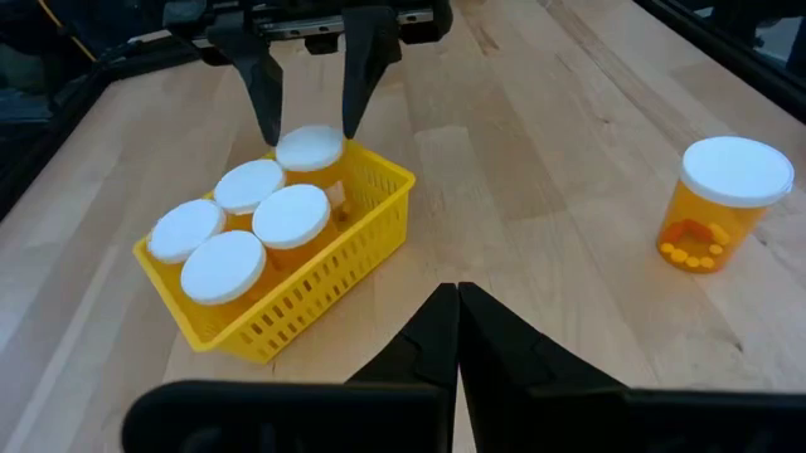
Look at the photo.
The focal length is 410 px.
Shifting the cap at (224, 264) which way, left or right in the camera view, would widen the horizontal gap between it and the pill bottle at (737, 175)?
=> left
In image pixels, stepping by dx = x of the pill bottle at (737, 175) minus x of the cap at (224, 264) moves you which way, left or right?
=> right
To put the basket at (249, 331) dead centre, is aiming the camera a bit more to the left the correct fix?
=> yes
